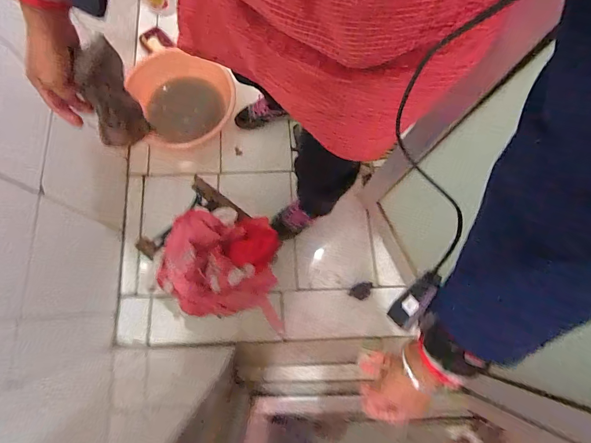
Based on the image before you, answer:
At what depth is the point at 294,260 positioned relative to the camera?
105.4cm

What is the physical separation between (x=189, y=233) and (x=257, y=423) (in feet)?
1.982

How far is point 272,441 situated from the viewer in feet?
3.136

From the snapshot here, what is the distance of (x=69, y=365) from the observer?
2.434 ft

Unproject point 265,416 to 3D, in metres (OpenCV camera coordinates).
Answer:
(-0.087, 0.546, 0.964)

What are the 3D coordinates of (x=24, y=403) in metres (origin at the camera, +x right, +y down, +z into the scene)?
(-0.509, 0.341, 0.602)

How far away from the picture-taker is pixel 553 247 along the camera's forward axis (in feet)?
0.827

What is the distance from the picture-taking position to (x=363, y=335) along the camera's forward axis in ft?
3.287

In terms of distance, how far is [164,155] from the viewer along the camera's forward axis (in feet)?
3.575

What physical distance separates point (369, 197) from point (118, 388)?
91.4cm

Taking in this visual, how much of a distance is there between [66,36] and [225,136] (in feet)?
2.421

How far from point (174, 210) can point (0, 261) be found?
528mm

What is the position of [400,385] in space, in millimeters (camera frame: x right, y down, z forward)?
(118, 185, 400)

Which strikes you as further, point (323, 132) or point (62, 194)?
point (62, 194)

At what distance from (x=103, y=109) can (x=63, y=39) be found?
0.097 metres

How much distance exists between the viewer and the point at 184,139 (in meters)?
1.105

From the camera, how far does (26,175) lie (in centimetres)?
61.5

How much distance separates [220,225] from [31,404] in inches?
19.61

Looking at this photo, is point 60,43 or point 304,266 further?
point 304,266

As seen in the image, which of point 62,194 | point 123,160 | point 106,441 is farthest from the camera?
point 123,160

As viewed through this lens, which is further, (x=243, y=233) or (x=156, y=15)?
(x=156, y=15)

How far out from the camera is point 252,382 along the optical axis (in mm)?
963

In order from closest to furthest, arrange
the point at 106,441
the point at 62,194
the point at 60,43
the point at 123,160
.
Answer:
the point at 60,43, the point at 62,194, the point at 106,441, the point at 123,160
